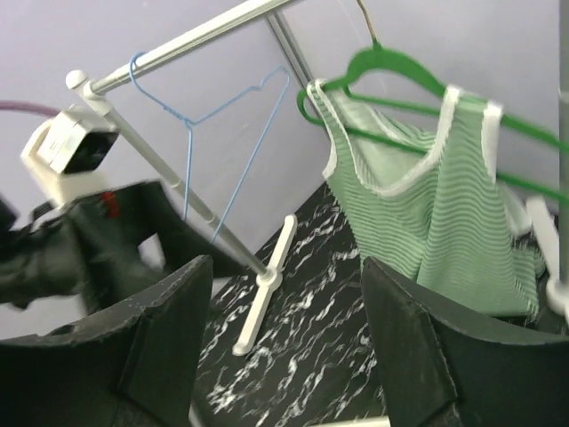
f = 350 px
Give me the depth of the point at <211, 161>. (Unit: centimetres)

80.8 cm from the camera.

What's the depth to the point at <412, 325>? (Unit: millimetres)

The camera is 88 mm from the point at <412, 325>.

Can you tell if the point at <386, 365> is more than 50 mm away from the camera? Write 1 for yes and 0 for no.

1

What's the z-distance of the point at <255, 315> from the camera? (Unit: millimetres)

That's 782 mm.

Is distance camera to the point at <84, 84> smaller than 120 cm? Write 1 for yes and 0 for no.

1

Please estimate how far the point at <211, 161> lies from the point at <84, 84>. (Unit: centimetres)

Around 35.7 cm, point to point.

